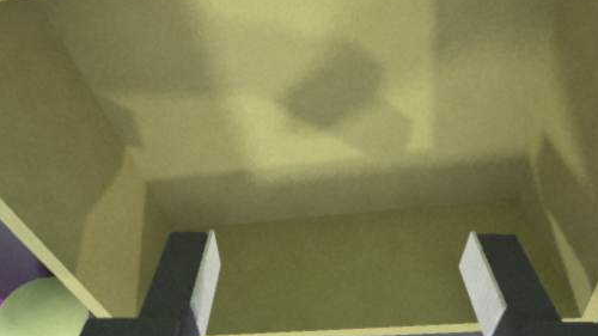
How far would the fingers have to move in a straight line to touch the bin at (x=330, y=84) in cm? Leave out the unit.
5.5
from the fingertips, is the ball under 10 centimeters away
No
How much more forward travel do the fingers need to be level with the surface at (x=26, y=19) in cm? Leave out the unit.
2.9
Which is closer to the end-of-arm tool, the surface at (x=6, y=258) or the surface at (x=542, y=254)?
surface at (x=542, y=254)
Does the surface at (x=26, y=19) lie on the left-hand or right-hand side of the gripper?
left
